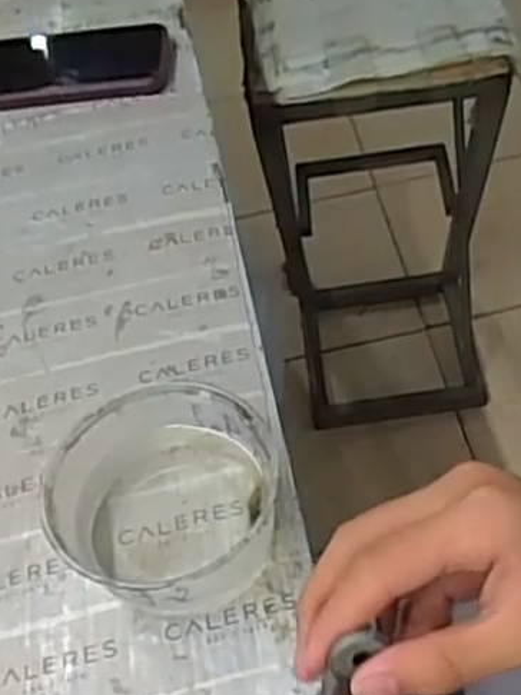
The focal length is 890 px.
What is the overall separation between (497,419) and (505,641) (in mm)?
1200

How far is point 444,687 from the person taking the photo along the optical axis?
0.955 ft

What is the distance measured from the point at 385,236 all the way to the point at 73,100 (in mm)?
1206

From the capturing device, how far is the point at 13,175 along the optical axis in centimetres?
70.7

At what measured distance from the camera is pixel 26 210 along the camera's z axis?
0.68 meters

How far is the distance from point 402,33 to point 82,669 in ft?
2.70

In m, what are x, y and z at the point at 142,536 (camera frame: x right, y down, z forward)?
(-0.063, 0.104, 0.486)

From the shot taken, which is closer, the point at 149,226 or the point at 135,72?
the point at 149,226

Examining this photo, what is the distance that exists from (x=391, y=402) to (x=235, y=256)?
2.889 feet

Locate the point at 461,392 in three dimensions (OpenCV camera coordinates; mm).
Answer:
(335, 77, 1458)

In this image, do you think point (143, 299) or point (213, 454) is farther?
point (143, 299)

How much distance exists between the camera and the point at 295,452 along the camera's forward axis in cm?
148.3

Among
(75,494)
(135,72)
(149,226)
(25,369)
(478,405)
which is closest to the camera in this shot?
(75,494)

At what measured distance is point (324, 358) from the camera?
1.54m

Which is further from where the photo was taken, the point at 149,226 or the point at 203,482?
the point at 149,226

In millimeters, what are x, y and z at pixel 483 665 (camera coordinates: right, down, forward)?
(76, 109, 292)

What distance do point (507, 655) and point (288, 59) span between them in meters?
0.85

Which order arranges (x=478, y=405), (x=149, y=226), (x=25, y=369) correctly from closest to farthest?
1. (x=25, y=369)
2. (x=149, y=226)
3. (x=478, y=405)

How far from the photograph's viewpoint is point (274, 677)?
437 mm

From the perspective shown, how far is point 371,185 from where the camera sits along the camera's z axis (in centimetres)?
180.6

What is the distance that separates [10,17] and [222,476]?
54.3 centimetres

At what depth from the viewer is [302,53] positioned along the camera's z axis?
1.03 m

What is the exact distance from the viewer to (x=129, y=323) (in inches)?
23.46
